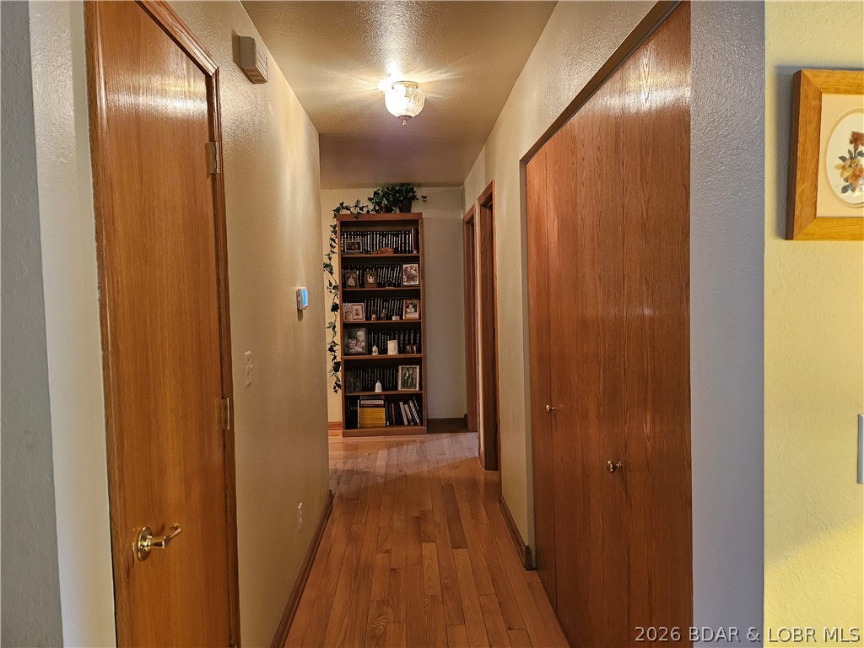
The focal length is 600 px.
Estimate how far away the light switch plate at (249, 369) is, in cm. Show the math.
Opposite edges: (247, 350), (248, 388)
Actual span ≈ 12.7 cm
Span in the image = sqrt((248 - 247)^2 + (388 - 350)^2) = 38 px
Distance from the camera = focal length * actual span / span in the image = 600 * 12.7 / 38 = 200.5 cm
